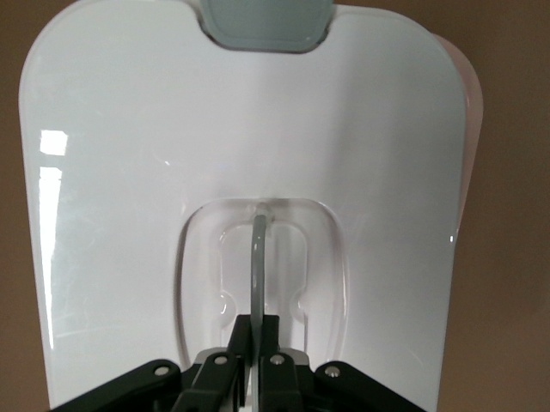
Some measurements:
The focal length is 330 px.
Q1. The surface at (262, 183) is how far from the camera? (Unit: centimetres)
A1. 21.8 cm

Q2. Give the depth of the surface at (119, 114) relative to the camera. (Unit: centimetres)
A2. 20.3 cm

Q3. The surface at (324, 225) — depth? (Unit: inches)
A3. 8.9 in

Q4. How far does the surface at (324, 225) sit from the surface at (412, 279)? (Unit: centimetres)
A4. 7.4 cm

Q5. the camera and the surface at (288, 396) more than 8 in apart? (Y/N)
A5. N

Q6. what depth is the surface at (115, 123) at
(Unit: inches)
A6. 8.0 in

